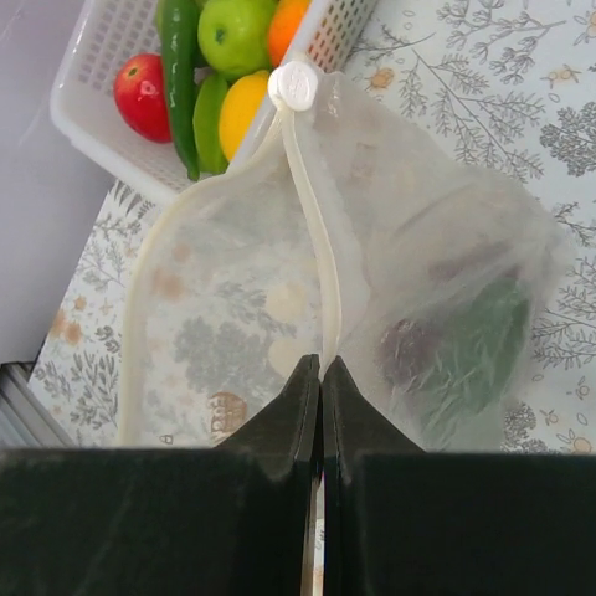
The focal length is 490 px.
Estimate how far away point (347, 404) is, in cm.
10.2
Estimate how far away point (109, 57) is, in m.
0.48
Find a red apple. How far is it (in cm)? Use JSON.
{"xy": [140, 80], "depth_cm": 45.3}
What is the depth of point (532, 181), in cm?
35.8
